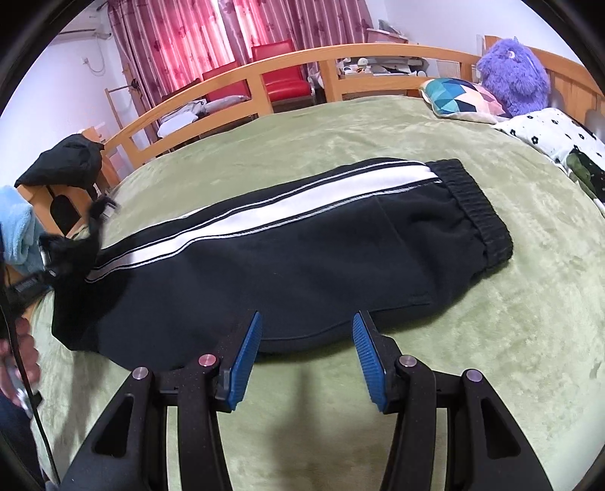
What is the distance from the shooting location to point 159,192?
1.907 ft

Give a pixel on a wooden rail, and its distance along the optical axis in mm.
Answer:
(287,64), 636 mm

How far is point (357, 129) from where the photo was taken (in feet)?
1.76

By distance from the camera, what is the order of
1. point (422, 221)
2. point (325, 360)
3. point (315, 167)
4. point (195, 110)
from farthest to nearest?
point (195, 110) → point (315, 167) → point (422, 221) → point (325, 360)

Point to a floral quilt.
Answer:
(556, 140)

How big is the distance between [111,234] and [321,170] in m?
0.61

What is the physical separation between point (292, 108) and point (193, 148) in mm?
955

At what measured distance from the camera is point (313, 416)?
152 mm

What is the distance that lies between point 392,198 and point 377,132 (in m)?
0.38

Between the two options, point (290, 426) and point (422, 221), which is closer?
point (290, 426)

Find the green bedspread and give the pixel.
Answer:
(340,416)

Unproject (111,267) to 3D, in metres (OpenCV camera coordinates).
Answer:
(-0.371, 0.019, 0.328)

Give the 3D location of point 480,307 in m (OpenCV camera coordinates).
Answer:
(0.168, 0.048, 0.177)

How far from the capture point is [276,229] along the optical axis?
0.28 meters

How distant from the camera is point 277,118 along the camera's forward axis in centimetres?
73.1

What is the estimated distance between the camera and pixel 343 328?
172 mm

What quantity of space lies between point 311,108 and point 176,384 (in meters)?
0.89

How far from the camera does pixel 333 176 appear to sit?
0.29 meters

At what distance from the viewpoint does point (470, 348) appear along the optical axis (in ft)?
0.51

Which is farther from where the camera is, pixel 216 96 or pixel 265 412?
pixel 216 96

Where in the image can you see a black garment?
[64, 166]

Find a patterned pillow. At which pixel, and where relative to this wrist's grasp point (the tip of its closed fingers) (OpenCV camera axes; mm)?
(461,98), offset (505, -557, 376)

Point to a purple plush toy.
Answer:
(514, 79)
